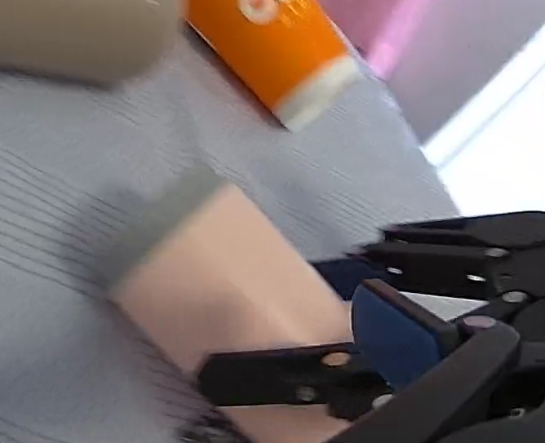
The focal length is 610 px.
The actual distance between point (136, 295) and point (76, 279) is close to 0.033 m.
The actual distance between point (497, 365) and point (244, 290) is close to 0.122 m.
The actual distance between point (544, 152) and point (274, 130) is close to 1.055 m.
